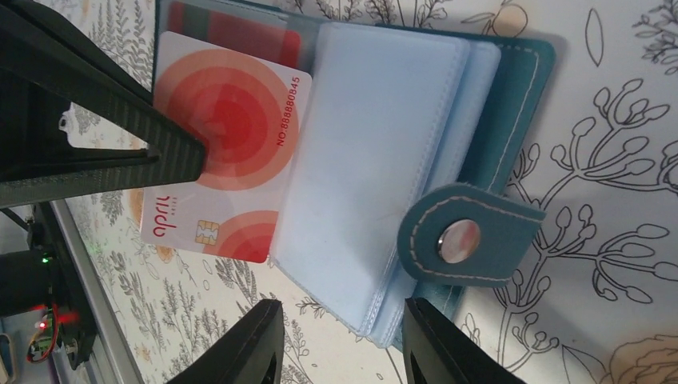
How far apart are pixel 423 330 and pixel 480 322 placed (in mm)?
42

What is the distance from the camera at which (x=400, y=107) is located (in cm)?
10.2

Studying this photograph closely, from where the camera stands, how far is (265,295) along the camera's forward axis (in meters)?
0.17

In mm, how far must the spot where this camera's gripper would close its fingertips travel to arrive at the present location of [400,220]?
32

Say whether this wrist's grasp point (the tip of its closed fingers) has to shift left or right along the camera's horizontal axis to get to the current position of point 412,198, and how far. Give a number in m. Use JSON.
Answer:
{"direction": "right", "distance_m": 0.019}

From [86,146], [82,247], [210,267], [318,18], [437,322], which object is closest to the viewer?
[437,322]

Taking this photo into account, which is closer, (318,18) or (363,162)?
(363,162)

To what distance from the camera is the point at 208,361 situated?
2.36 inches

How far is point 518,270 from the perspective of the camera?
0.321 feet

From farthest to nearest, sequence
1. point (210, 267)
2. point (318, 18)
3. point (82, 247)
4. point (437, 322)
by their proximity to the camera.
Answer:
point (82, 247)
point (210, 267)
point (318, 18)
point (437, 322)

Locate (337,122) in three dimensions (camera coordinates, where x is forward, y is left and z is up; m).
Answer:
(0.119, 0.001, 0.025)

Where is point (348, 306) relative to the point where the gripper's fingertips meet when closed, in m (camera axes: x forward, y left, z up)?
(0.023, -0.001, -0.004)

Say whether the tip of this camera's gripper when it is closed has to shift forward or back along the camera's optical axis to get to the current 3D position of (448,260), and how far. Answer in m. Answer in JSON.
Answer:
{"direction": "back", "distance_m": 0.026}

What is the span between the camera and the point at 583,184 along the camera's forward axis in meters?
0.09

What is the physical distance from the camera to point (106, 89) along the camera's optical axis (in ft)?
0.36

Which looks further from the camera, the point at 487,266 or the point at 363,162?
the point at 363,162

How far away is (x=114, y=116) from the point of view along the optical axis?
0.12m

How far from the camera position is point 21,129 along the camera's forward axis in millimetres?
117

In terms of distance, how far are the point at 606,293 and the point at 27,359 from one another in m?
0.48

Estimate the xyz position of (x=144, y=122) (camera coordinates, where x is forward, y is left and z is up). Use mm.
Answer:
(119, 68, 25)

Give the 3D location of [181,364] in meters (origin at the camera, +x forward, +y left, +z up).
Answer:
(0.228, 0.107, -0.113)

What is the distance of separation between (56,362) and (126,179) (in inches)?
16.69

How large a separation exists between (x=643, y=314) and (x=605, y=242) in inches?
0.71

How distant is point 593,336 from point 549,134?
5.4 cm

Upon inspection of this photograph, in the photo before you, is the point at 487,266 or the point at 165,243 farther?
the point at 165,243

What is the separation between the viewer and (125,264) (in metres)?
0.28

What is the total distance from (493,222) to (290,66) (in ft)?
0.32
